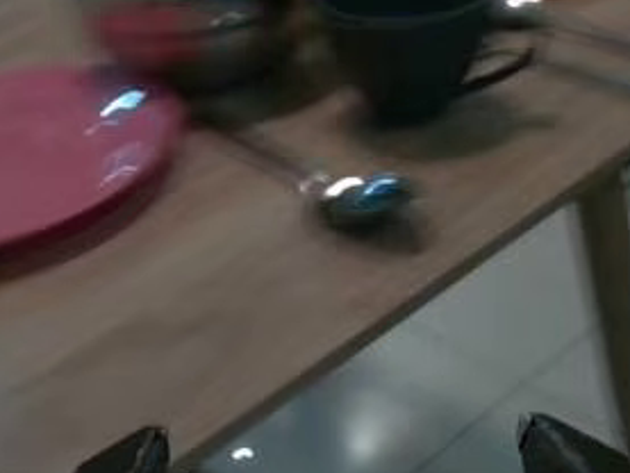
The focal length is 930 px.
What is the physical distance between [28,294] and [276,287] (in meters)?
0.122

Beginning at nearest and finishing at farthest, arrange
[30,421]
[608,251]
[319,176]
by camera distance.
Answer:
[30,421] < [319,176] < [608,251]

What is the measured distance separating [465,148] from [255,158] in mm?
114

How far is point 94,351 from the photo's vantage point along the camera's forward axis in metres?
0.400

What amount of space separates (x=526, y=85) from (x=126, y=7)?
233 mm

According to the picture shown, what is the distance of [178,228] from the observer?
476 mm

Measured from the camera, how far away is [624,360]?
0.832m

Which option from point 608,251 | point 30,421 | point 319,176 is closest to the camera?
point 30,421

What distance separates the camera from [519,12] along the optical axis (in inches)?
23.21

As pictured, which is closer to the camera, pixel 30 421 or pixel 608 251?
pixel 30 421

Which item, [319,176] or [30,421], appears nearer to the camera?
[30,421]

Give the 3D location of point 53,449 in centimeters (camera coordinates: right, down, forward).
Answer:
(-10.1, 8.2, 35.0)

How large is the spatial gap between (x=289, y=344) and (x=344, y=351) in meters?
0.023

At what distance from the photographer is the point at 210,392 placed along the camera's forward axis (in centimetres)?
36.6

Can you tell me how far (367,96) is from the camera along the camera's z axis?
1.712 feet

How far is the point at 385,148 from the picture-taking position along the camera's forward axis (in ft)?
1.694

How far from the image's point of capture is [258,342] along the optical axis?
39.0 centimetres

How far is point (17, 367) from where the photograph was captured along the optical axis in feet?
1.303

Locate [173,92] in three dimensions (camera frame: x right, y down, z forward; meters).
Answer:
(-0.085, -0.086, 0.572)

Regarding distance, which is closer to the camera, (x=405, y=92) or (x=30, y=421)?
(x=30, y=421)

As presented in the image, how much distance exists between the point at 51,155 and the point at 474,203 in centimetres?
25.3

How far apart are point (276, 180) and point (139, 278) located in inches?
3.96

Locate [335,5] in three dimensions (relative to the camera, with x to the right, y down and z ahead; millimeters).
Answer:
(11, -126, 533)
